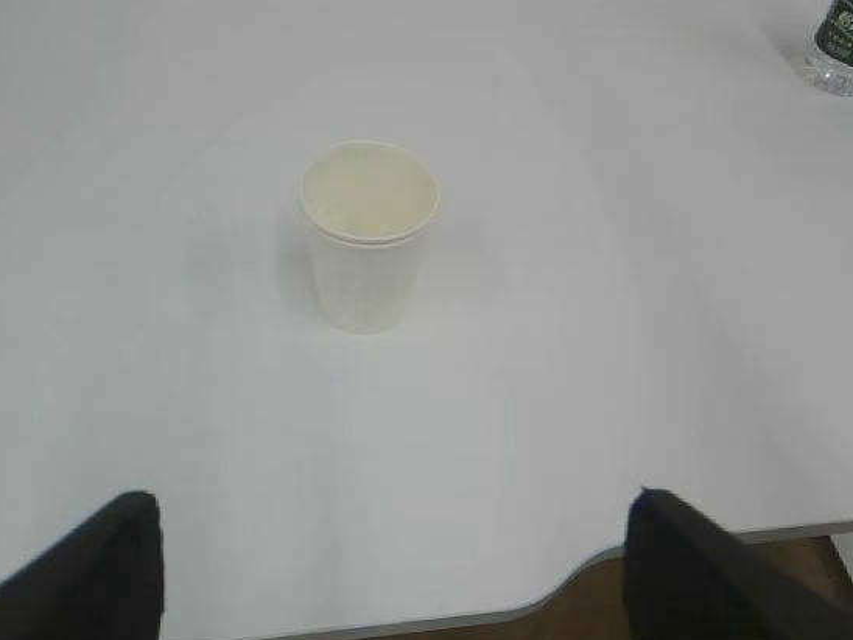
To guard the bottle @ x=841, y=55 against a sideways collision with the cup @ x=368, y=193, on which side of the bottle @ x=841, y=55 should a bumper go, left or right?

left

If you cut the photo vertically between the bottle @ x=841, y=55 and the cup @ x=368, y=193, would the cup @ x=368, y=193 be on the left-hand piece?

yes

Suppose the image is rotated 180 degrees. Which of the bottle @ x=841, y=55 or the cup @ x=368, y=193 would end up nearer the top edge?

the cup

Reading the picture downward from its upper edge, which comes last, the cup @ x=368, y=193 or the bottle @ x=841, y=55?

the cup

